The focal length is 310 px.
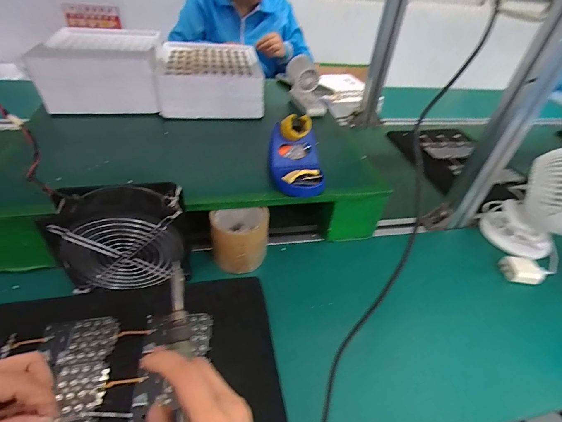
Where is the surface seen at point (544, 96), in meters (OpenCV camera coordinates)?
(0.359, -0.156, 0.423)

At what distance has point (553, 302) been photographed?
50.0cm

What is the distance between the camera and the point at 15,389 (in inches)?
9.54

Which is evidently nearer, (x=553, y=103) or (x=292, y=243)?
(x=292, y=243)

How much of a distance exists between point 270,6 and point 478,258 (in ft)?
2.834

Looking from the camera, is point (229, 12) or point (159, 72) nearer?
point (159, 72)

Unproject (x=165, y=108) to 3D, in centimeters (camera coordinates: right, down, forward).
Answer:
(-23.3, -20.6, 62.8)

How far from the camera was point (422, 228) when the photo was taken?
59.6cm

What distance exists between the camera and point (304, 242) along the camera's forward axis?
1.807 feet

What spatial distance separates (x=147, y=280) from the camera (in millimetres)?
437

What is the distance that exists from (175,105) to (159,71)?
0.069 m

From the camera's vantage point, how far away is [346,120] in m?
0.887

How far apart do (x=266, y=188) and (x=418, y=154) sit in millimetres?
526

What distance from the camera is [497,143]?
47.1 cm

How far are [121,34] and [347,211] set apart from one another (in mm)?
652

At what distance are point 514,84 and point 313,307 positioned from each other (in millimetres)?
453

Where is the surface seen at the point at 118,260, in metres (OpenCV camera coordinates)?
(-0.210, 0.063, 0.401)

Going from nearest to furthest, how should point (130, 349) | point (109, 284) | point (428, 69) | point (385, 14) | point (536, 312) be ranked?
point (130, 349)
point (109, 284)
point (536, 312)
point (385, 14)
point (428, 69)

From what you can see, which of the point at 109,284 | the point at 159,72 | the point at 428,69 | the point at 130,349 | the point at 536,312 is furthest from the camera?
the point at 428,69

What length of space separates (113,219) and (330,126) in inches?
19.49

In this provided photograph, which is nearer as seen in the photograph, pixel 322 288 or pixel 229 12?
pixel 322 288

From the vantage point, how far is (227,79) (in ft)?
1.976

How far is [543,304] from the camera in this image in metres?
0.497
